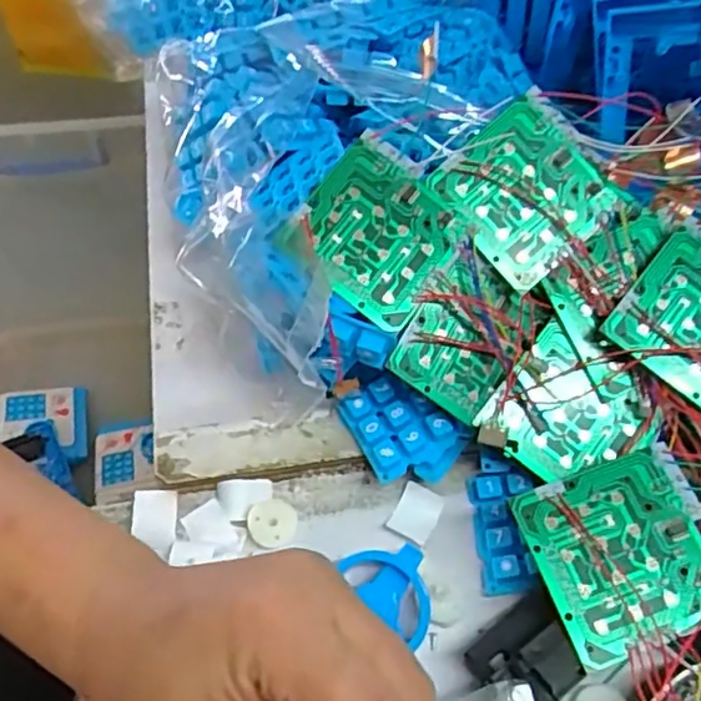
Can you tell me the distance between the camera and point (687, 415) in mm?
325

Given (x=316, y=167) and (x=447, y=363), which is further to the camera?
(x=316, y=167)

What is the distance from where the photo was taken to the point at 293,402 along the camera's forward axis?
363 mm

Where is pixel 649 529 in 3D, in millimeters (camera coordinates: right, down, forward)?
(124, 74, 299)

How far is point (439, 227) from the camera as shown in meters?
0.34

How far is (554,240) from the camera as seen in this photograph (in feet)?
1.12

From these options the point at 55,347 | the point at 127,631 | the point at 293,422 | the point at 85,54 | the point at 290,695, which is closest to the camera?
the point at 290,695

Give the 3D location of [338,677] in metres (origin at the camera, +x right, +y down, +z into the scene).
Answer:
(-0.003, 0.092, 0.202)

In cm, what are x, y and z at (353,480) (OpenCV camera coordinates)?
(0.2, 6.5, 36.0)

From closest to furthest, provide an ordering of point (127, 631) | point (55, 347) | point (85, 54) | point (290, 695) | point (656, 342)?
point (290, 695) → point (127, 631) → point (656, 342) → point (55, 347) → point (85, 54)

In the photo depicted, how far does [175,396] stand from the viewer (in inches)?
14.65

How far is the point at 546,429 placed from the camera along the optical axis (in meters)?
0.34

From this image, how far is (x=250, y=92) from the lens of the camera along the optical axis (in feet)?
1.26

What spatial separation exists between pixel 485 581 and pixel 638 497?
0.08 meters

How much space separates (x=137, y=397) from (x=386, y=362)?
1031 millimetres

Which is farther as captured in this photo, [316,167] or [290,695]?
[316,167]

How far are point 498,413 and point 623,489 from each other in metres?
0.06

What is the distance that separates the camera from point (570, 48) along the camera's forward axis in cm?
49.5

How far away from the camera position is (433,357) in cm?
33.2

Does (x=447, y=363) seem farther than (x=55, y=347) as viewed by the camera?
No

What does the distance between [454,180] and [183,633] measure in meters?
0.23

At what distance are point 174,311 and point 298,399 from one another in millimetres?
97

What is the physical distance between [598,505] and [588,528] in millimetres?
11
